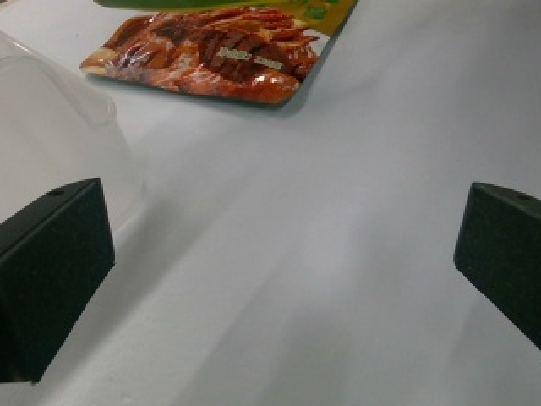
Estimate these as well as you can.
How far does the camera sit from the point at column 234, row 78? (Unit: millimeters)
approx. 221 mm
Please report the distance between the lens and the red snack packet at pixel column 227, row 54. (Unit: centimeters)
approx. 23.1 cm
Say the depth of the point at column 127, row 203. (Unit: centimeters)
approx. 17.4 cm
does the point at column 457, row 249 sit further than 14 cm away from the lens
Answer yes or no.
no
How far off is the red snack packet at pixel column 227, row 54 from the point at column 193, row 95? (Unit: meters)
approx. 0.034 m
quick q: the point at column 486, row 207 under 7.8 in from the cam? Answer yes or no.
yes
